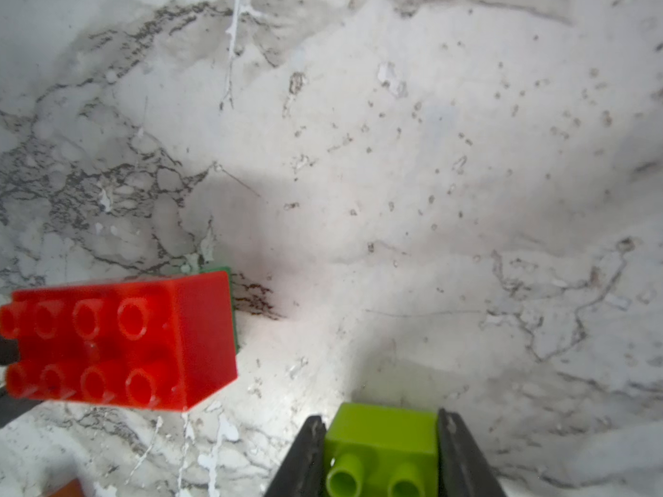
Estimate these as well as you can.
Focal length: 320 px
<question>distance from fingertips to the lime green brick seen at x=379, y=442?</question>
<answer>0.7 inches</answer>
